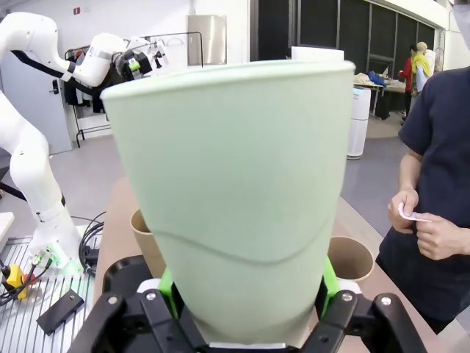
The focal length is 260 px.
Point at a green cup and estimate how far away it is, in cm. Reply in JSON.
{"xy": [235, 191], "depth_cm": 6.4}
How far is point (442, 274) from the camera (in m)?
0.459
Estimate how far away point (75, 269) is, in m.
0.654
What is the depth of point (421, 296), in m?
0.515
